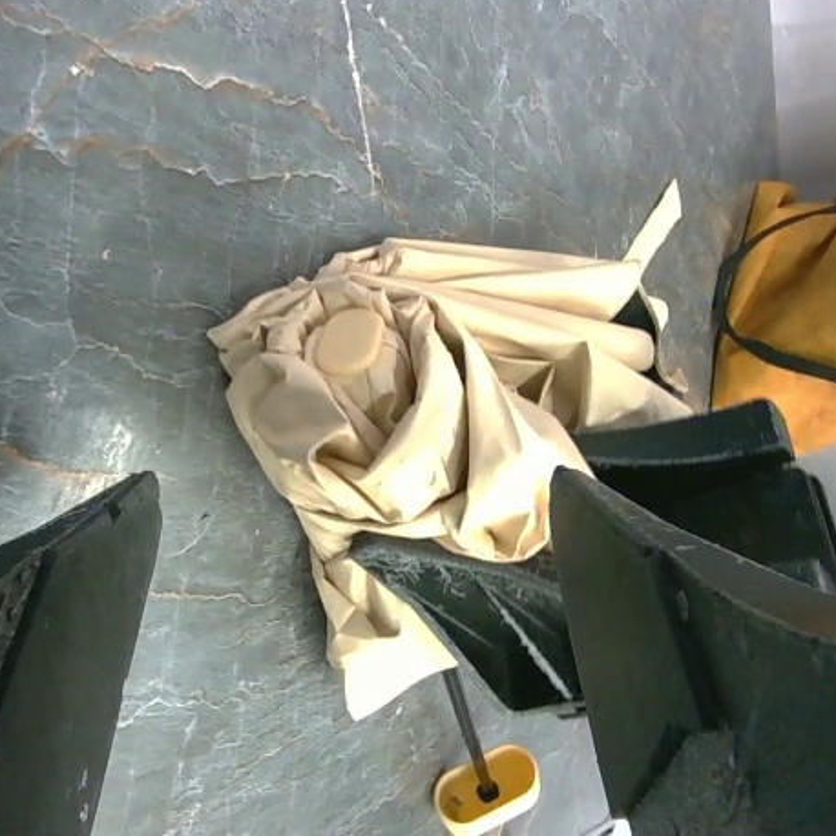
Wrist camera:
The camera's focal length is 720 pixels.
If the pale round cap at pixel [355, 333] slid into the black shaft, which way would the black shaft get knocked from the camera's view, right or left?
A) left
B) right
B
Is this statement true or false: the pale round cap at pixel [355, 333] is not to the right of the black shaft?
A) false
B) true
B
Reading the picture as a north-up map, is the black shaft further north than the pale round cap at pixel [355, 333]?
A) yes
B) no
B
After mirroring the image left-to-right, which would appear higher, the pale round cap at pixel [355, 333] or the black shaft?
A) the pale round cap
B) the black shaft
A
If a depth image from this camera shows near things brighter, would the black shaft appear brighter than the pale round cap at pixel [355, 333]?
A) no
B) yes
A
